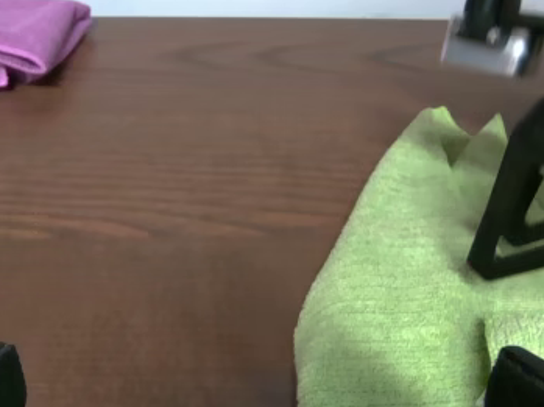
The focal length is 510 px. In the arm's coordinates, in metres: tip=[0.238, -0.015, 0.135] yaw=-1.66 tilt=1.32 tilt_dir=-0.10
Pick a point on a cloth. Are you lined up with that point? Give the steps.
Cloth: at (409, 325)
Where the gripper would land, going straight down: below the image
Offset right in the image ≈ 0.086 m
Offset up in the image ≈ 0.104 m
Image right, in the arm's axes = (cos(yaw), sin(yaw)) = (cos(-1.66), sin(-1.66)) = (-0.089, -0.996)
Image up, in the arm's axes = (-sin(yaw), cos(yaw)) = (0.996, -0.089)
Move = offset right × image right + offset up × image up = 0.086 × (-0.089, -0.996) + 0.104 × (0.996, -0.089) = (0.096, -0.095) m
New position = tip + move = (0.238, -0.015) + (0.096, -0.095) = (0.334, -0.110) m
Length of the move = √(0.096² + (-0.095)²) = 0.135 m
Lined up (within 0.02 m)? 0.135 ≥ 0.02, so no
